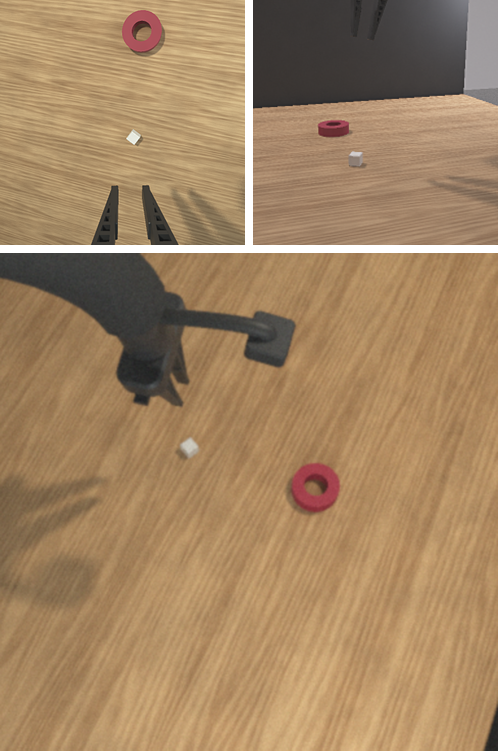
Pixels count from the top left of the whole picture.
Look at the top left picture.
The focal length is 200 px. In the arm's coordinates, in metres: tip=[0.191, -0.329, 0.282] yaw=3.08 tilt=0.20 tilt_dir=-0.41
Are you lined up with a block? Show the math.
Block: at (133, 136)
Spot straight below the gripper: (145, 130)
Gap right in the image ≈ -0.020 m
Gap up in the image ≈ -0.006 m
Image right, in the arm's axes = (cos(yaw), sin(yaw)) = (cos(3.08), sin(3.08)) = (-0.998, 0.062)
Image up, in the arm's axes = (-sin(yaw), cos(yaw)) = (-0.062, -0.998)
Move = gap right · image right + gap up · image up = -0.020 · (-0.998, 0.062) + (-0.006) · (-0.062, -0.998) = (0.020, 0.005) m
Goal = tip + move = (0.191, -0.329) + (0.020, 0.005) = (0.211, -0.324) m
Length of the move = √(0.020² + 0.005²) = 0.021 m
Lined up (within 0.02 m)? 0.021 ≥ 0.02, so no
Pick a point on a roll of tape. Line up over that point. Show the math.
Roll of tape: at (137, 21)
Spot straight below the gripper: (145, 130)
Gap right in the image ≈ -0.014 m
Gap up in the image ≈ 0.187 m
Image right, in the arm's axes = (cos(yaw), sin(yaw)) = (cos(3.08), sin(3.08)) = (-0.998, 0.062)
Image up, in the arm's axes = (-sin(yaw), cos(yaw)) = (-0.062, -0.998)
Move = gap right · image right + gap up · image up = -0.014 · (-0.998, 0.062) + 0.187 · (-0.062, -0.998) = (0.002, -0.187) m
Goal = tip + move = (0.191, -0.329) + (0.002, -0.187) = (0.193, -0.516) m
Length of the move = √(0.002² + (-0.187)²) = 0.187 m
Lined up before the move (within 0.02 m)? 0.187 ≥ 0.02, so no
